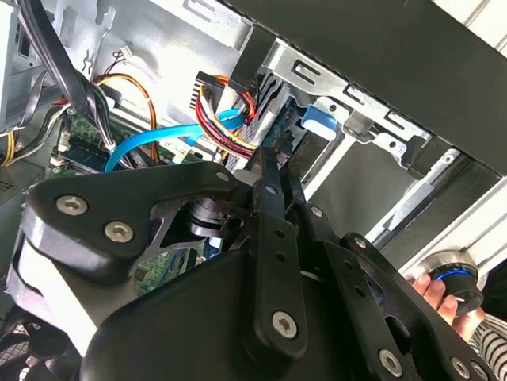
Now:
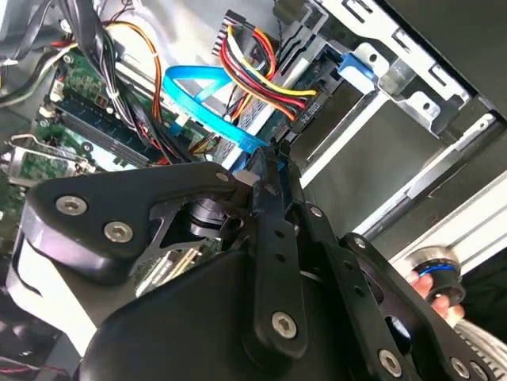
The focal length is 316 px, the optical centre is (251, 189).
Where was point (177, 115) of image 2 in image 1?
[173, 155]
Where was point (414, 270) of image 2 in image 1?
[427, 274]
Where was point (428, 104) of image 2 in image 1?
[394, 142]
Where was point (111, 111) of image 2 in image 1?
hidden
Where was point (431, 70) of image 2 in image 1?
[387, 116]
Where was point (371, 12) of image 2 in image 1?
[319, 74]
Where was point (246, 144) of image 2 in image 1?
hidden
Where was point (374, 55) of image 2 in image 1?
[333, 106]
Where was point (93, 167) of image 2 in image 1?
hidden
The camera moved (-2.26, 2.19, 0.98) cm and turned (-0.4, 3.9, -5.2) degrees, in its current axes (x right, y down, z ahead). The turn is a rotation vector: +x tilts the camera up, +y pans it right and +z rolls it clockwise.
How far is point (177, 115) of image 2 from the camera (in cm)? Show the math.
Match in image 1: (173, 155)
Lens distortion: small
Corrected for the turn = (173, 155) rotated by (0.4, -3.9, 5.2) degrees = (153, 144)
Shift in y = 144 - 115 = 29 px
Pixels from centre = 144 - 189 = -45 px
Depth = (focal length * move down - pixels from centre * move ahead) / shift = (316 * 2.19 - (-45) * 0.98) / 29 = (692.04 - (-44.1)) / 29 = 736.14 / 29 = 25.4 cm
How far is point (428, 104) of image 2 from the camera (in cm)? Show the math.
Match in image 1: (394, 142)
Lens distortion: small
Corrected for the turn = (394, 142) rotated by (0.4, -3.9, 5.2) degrees = (373, 153)
Shift in x = 373 - 428 = -55 px
Pixels from centre = 373 - 251 = 122 px
Depth = (focal length * move right - pixels from centre * move ahead) / shift = (316 * (-2.26) - 122 * 0.98) / (-55) = (-714.16 - 119.56) / (-55) = -833.72 / (-55) = 15.2 cm
